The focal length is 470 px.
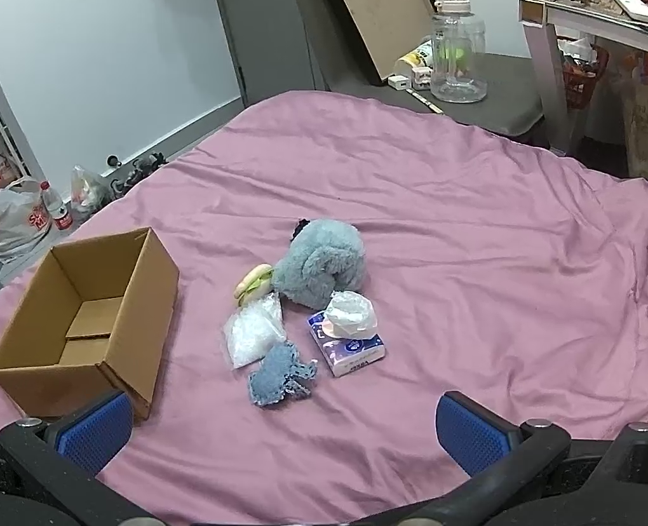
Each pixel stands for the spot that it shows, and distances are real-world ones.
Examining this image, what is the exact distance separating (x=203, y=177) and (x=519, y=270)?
0.499m

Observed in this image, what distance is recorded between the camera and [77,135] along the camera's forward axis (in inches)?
57.73

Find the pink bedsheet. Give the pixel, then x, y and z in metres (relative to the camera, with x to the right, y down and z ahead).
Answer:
(460, 216), at (0.170, -0.058, 0.572)

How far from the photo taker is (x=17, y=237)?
1.414m

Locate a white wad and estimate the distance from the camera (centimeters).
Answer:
(352, 313), 39.9 centimeters

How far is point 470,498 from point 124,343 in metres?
0.394

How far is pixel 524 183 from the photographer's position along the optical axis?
589mm

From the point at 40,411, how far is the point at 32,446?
0.431 metres

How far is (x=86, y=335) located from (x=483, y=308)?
45.6cm

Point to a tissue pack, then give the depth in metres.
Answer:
(349, 353), 0.416 metres

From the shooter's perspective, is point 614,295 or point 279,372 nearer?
point 279,372

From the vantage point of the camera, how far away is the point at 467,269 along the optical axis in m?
0.505

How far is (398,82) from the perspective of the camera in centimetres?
96.4

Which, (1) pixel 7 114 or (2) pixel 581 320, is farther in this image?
(1) pixel 7 114

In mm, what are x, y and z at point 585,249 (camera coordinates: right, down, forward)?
(314, -18, 507)

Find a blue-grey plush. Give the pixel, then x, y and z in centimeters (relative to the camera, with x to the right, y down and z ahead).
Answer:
[323,267], at (0.0, 0.4, 45.7)

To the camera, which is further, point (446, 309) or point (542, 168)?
point (542, 168)

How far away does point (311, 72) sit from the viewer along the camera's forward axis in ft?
5.283

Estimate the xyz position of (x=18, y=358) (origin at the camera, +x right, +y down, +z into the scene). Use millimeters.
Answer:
(-326, 101, 424)

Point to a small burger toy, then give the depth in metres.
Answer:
(255, 281), 0.484 metres

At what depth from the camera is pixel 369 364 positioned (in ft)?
1.404

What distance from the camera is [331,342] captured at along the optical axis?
431mm
